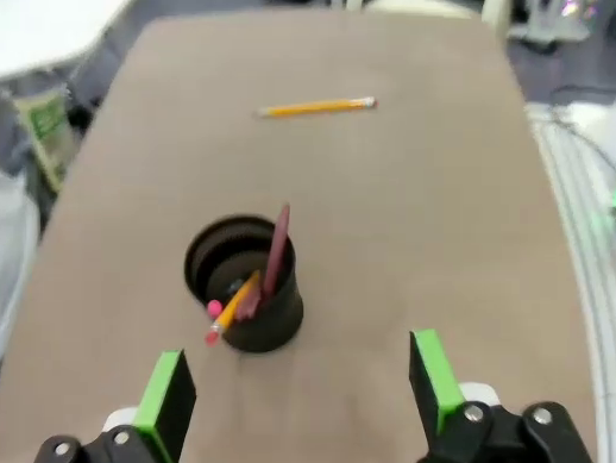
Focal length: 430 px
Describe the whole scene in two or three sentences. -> A brown tabletop holds a black mesh cup with a few pencils or pen-like items in it, and a yellow pencil lies on the surface farther back. Two black gripper fingers with bright green edges reach in from the bottom of the view. The background is blurry, with a grey floor, a white surface at the upper left and a green and white bag on the left.
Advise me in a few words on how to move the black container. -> Grip its sides gently, keep it upright.
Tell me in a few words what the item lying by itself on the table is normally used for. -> Writing or drawing.
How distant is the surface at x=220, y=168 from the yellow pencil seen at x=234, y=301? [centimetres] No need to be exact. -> 24 cm
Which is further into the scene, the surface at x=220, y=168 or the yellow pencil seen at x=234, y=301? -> the surface at x=220, y=168
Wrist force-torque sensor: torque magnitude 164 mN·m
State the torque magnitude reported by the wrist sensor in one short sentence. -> The wrist sensor reports a torque magnitude of 164 mN·m.
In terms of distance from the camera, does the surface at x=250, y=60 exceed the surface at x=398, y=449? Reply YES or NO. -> YES
